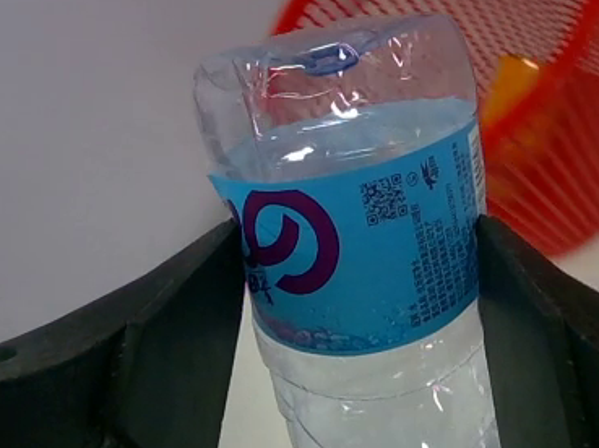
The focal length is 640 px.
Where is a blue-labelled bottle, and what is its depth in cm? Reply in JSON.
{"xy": [340, 132], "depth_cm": 11.9}
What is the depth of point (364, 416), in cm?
14.2
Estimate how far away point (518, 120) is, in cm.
31.1
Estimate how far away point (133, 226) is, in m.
0.70
